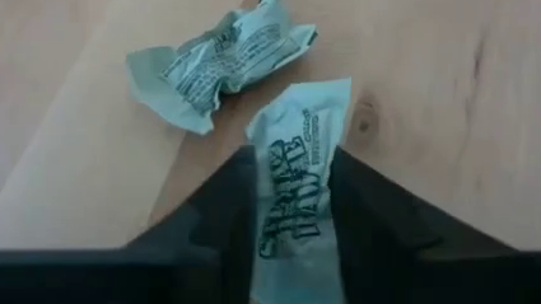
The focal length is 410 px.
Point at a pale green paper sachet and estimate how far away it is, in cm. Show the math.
Pixel: (253, 43)
Edge pixels: (146, 103), (311, 25)
Size in the image = √((311 − 146)² + (103 − 25)²) = 183 px
True size ≈ 5.1 cm
Depth = focal length × true size ÷ size in the image = 410 × 5.1 ÷ 183 = 11.4 cm
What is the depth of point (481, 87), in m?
0.116
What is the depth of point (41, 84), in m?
0.127
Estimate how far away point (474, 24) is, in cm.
12.5
